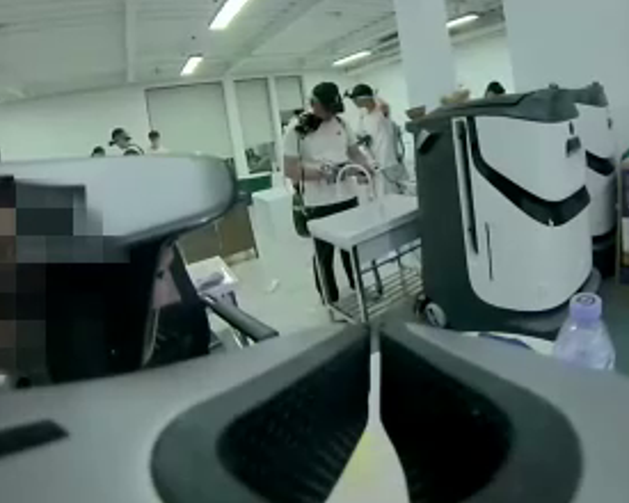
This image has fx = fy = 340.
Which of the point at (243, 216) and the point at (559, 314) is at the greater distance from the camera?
the point at (243, 216)
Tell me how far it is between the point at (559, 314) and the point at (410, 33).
5.4 ft
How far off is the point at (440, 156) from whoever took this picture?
4.2 ft
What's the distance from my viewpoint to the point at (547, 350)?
1.6 ft
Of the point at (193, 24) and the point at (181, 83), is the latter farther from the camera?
yes
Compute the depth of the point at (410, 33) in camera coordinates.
5.4 ft
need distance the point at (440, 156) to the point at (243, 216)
8.7 ft
